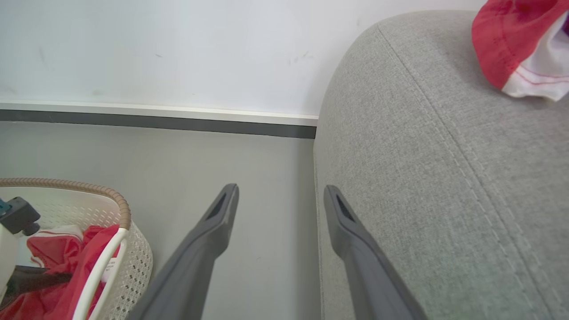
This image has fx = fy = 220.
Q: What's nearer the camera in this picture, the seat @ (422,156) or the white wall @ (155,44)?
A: seat
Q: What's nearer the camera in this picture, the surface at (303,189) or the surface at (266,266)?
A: surface at (266,266)
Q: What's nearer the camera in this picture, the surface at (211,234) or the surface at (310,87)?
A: surface at (211,234)
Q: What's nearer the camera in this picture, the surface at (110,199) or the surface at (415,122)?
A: surface at (415,122)
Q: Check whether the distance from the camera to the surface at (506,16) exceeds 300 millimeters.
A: No
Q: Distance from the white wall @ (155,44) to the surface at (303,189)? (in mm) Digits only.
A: 424
